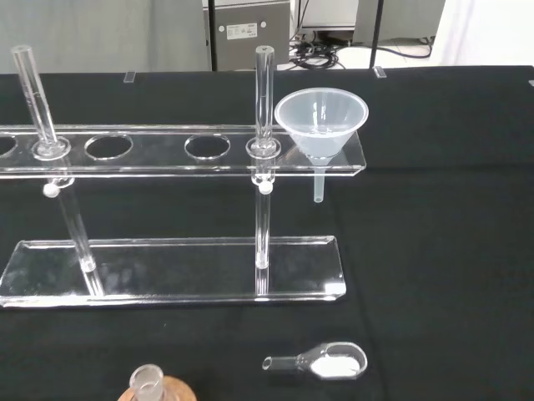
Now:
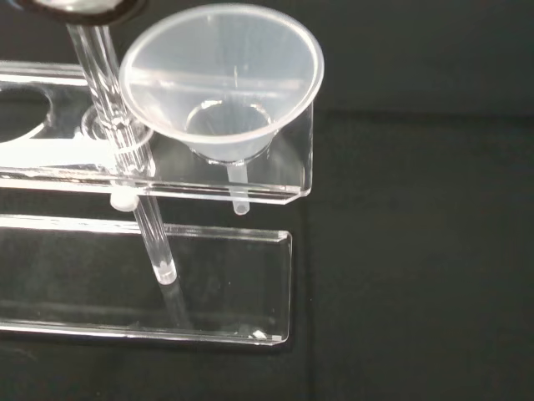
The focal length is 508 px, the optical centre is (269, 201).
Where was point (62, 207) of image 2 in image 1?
[183, 234]
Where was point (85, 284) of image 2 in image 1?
[210, 273]
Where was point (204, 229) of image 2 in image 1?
[279, 238]
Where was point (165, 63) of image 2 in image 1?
[286, 114]
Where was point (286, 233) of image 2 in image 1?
[332, 237]
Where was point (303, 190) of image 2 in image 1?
[360, 166]
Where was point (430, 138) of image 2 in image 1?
[413, 180]
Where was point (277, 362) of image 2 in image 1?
[341, 306]
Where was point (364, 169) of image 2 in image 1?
[374, 200]
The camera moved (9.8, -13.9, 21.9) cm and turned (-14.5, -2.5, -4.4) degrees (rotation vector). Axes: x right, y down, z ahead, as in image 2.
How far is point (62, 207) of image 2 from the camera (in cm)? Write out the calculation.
Match in image 1: (183, 234)
Lens distortion: small
Corrected for the turn = (183, 234) rotated by (14.5, 2.5, 4.4) degrees = (207, 99)
Disparity in x = 207 - 62 = 145 px
Pixels from centre = 207 - 269 = -62 px
Depth = (focal length * move right - pixels from centre * move ahead) / disparity = (508 * 9.8 - (-62) * 21.9) / 145 = (4978.4 - (-1357.8)) / 145 = 6336.2 / 145 = 43.7 cm
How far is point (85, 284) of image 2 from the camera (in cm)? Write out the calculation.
Match in image 1: (210, 273)
Lens distortion: small
Corrected for the turn = (210, 273) rotated by (14.5, 2.5, 4.4) degrees = (232, 140)
Disparity in x = 232 - 85 = 147 px
Pixels from centre = 232 - 269 = -37 px
Depth = (focal length * move right - pixels from centre * move ahead) / disparity = (508 * 9.8 - (-37) * 21.9) / 147 = (4978.4 - (-810.3)) / 147 = 5788.7 / 147 = 39.4 cm
